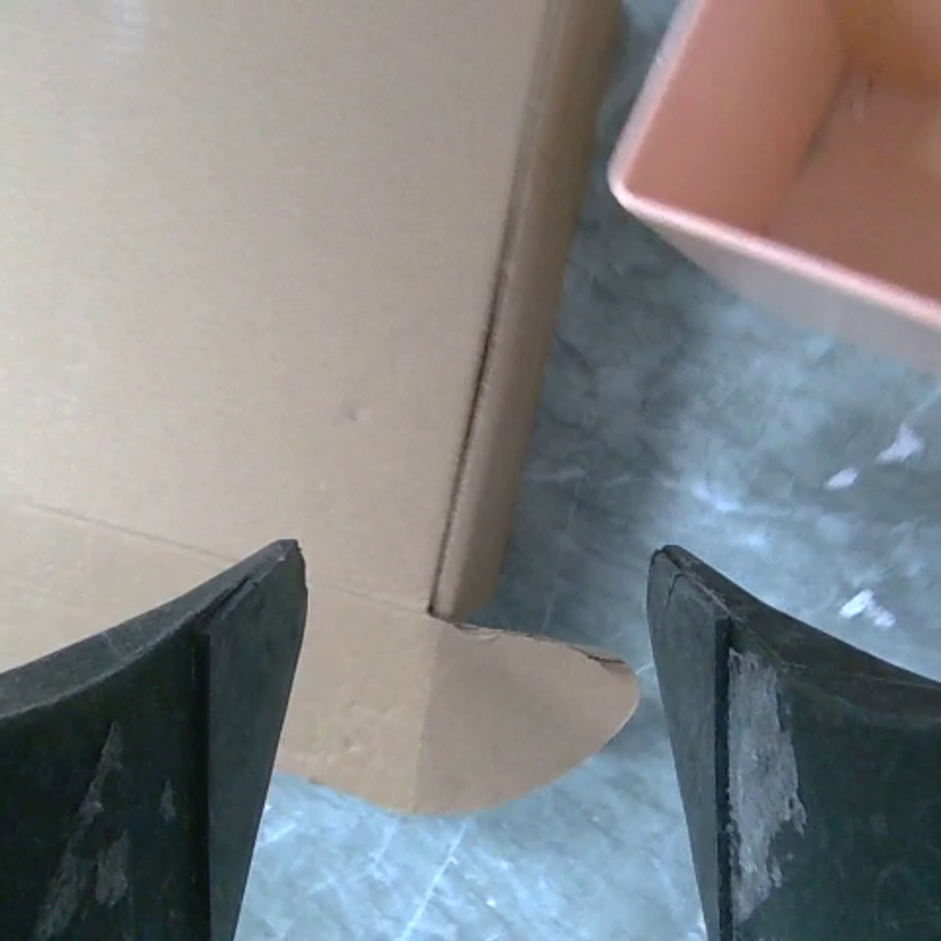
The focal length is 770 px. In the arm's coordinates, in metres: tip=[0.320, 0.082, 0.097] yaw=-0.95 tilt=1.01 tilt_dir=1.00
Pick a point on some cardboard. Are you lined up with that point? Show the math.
Cardboard: at (214, 263)
Spot straight below the gripper: (645, 531)
Gap right in the picture ≈ -0.103 m
Gap up in the picture ≈ 0.076 m
Picture right, in the arm's axes = (cos(yaw), sin(yaw)) = (cos(-0.95), sin(-0.95)) = (0.582, -0.813)
Picture up, in the arm's axes = (-sin(yaw), cos(yaw)) = (0.813, 0.582)
Move = gap right · picture right + gap up · picture up = -0.103 · (0.582, -0.813) + 0.076 · (0.813, 0.582) = (0.002, 0.128) m
Target = tip + move = (0.320, 0.082) + (0.002, 0.128) = (0.322, 0.210) m
Distance to move = √(0.002² + 0.128²) = 0.128 m
Lined up (within 0.02 m)? 0.128 ≥ 0.02, so no
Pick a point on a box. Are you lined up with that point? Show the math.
Box: at (891, 167)
Spot straight below the gripper: (645, 531)
Gap right in the picture ≈ 0.065 m
Gap up in the picture ≈ 0.092 m
Picture right, in the arm's axes = (cos(yaw), sin(yaw)) = (cos(-0.95), sin(-0.95)) = (0.582, -0.813)
Picture up, in the arm's axes = (-sin(yaw), cos(yaw)) = (0.813, 0.582)
Move = gap right · picture right + gap up · picture up = 0.065 · (0.582, -0.813) + 0.092 · (0.813, 0.582) = (0.113, 0.001) m
Target = tip + move = (0.320, 0.082) + (0.113, 0.001) = (0.433, 0.083) m
Distance to move = √(0.113² + 0.001²) = 0.113 m
Lined up (within 0.02 m)? 0.113 ≥ 0.02, so no
